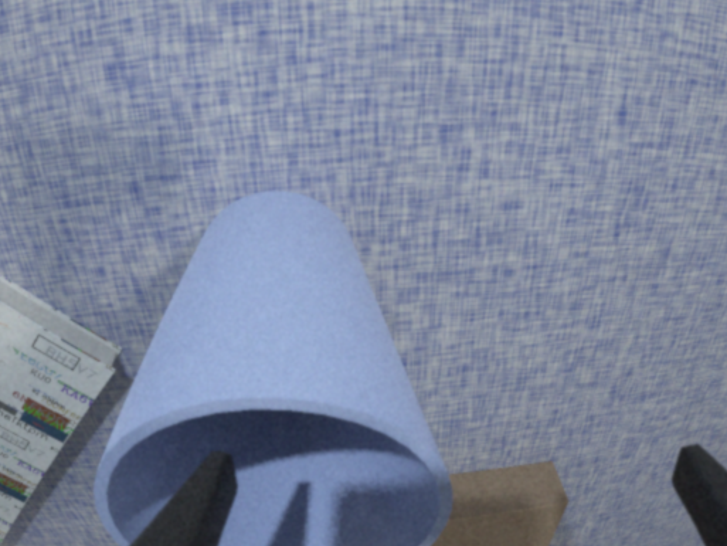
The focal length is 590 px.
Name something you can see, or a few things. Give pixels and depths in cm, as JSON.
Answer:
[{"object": "cup", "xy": [281, 348], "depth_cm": 11.6}]

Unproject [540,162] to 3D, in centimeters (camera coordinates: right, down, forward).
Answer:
(6.4, -4.1, 20.4)

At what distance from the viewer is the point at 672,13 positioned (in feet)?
0.57

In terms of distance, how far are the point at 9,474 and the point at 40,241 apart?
0.448ft

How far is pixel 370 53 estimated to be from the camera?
177mm

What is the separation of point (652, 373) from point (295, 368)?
9.18 inches

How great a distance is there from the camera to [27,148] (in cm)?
18.0

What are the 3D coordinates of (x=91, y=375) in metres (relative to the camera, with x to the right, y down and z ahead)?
(-0.111, 0.041, 0.219)

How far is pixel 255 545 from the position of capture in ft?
0.51

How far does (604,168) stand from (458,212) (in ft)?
0.19

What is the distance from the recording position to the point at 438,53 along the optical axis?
0.18m

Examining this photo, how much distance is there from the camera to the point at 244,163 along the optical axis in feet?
0.64

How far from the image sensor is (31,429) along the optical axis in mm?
233

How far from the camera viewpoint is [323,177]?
0.20 meters
